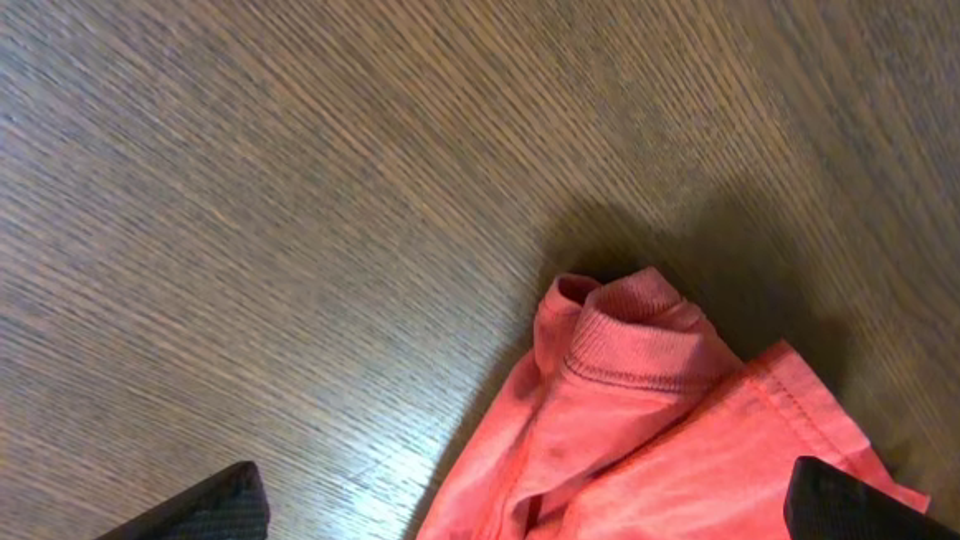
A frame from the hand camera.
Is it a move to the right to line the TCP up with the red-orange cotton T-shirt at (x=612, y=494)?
Yes
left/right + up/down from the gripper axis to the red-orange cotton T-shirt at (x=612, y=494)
Right 29 millimetres, down 71 millimetres
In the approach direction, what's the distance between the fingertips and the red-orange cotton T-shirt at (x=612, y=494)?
66 millimetres
